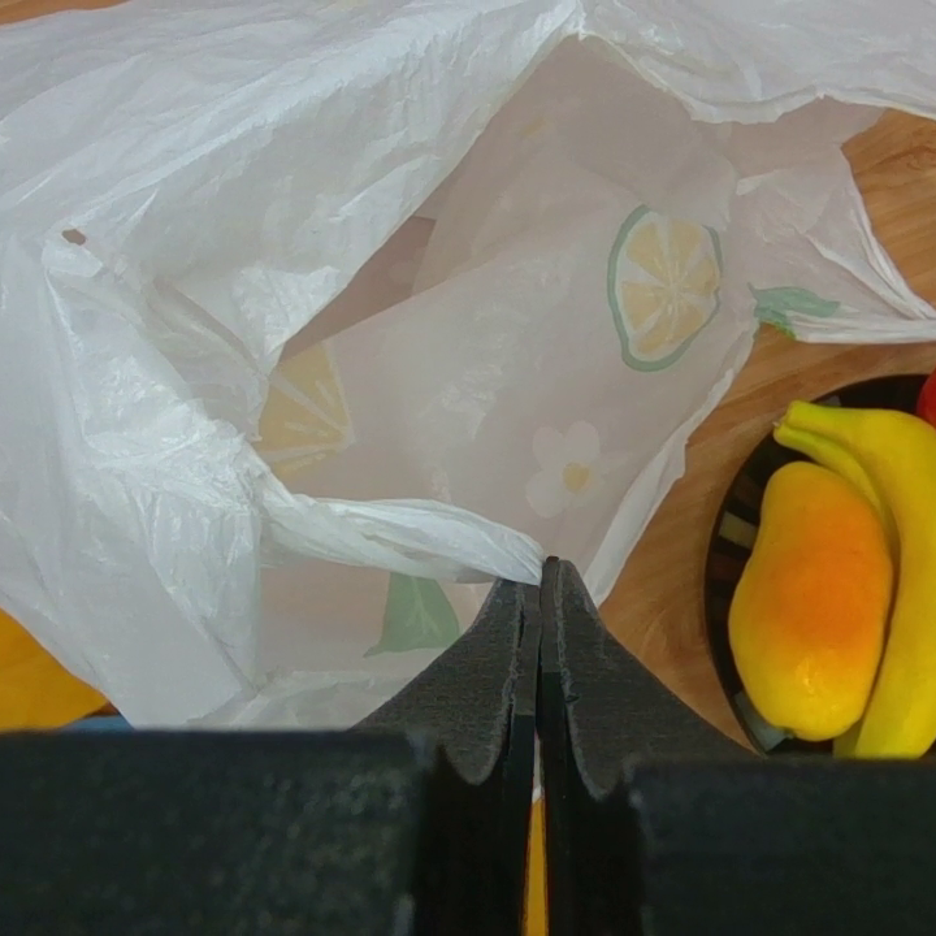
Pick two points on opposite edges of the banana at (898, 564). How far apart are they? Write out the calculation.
Physical size ≈ 13.6 cm
Edge pixels: (868, 410), (933, 740)
Apparent size = √((933 - 868)² + (740 - 410)²) = 336 px
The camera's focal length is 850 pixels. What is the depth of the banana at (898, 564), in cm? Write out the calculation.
Depth = focal length × physical size / apparent size = 850 × 13.6 / 336 = 34.4 cm
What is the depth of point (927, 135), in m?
0.476
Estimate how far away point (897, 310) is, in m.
0.382
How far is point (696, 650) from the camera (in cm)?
39.9
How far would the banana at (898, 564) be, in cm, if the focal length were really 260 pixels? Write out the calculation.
Depth = focal length × physical size / apparent size = 260 × 13.6 / 336 = 10.5 cm
